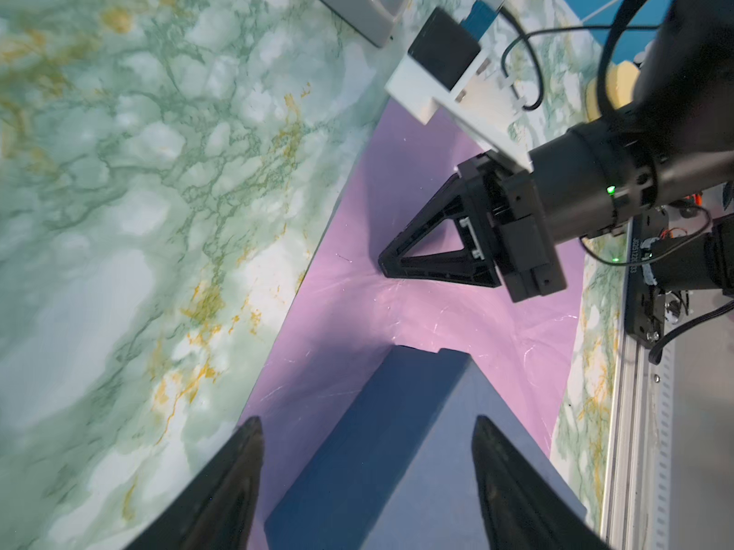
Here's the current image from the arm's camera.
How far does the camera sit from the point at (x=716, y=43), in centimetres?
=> Close to 9.1 centimetres.
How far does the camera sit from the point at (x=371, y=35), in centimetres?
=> Close to 24.1 centimetres.
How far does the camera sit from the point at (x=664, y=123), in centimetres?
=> Close to 12.7 centimetres.
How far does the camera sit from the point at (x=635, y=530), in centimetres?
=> Close to 34.0 centimetres.
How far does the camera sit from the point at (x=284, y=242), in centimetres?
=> Close to 20.1 centimetres.
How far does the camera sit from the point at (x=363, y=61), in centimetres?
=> Close to 24.1 centimetres.
